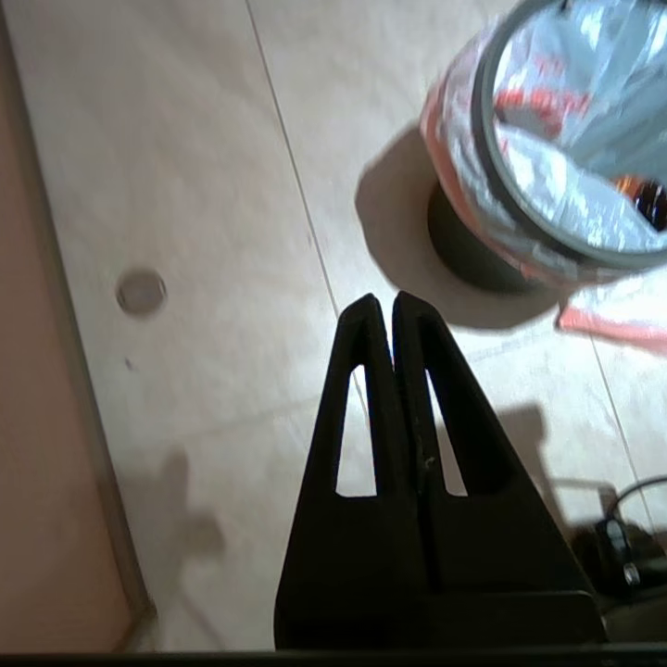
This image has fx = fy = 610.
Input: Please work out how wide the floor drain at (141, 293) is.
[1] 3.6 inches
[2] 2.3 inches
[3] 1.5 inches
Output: 2
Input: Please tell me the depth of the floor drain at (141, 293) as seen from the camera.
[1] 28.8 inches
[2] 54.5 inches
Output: 1
